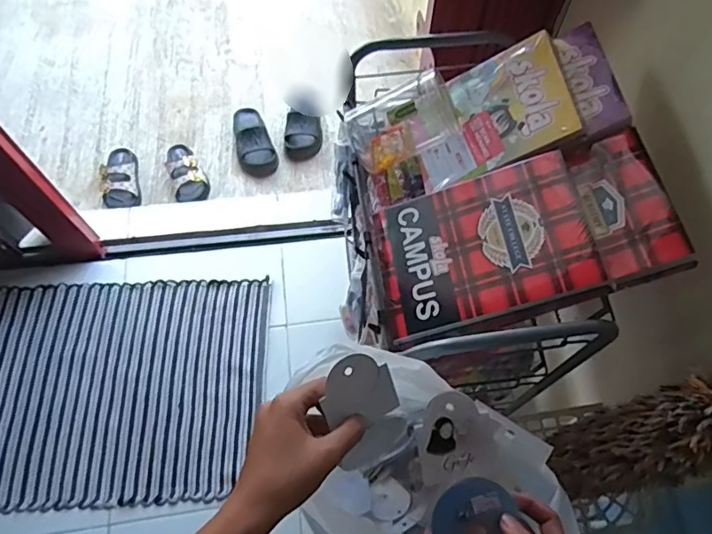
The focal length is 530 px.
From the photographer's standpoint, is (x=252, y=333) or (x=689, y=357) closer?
(x=689, y=357)

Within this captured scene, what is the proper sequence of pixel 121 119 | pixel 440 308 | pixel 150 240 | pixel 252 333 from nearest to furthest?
pixel 440 308, pixel 252 333, pixel 150 240, pixel 121 119

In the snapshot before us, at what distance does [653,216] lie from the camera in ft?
1.84

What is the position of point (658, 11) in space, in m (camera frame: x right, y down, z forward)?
(0.392, -0.330, 0.663)

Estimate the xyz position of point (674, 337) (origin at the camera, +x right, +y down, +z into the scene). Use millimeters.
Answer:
(403, 89, 640)

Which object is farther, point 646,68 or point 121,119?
point 121,119

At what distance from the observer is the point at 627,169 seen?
0.60 metres

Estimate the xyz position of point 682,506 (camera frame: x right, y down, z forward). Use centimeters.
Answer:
(48.5, 35.6, 74.6)

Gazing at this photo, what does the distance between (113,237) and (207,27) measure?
986 millimetres

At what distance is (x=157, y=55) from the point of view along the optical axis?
75.66 inches

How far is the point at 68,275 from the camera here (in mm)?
1406

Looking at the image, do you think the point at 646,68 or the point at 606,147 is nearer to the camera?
the point at 606,147

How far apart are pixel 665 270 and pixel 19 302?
4.589 ft

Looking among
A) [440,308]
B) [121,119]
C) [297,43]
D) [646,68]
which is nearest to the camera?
[440,308]

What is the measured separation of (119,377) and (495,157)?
1.04m

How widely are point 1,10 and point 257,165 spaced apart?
1.20 m

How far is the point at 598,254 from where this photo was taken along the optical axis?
22.99 inches

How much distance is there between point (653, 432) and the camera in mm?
539

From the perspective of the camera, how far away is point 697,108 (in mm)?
640

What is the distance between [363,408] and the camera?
40.6 cm

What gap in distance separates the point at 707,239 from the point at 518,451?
0.42 meters

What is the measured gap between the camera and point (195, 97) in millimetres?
1818

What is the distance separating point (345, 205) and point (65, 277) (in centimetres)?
87.5
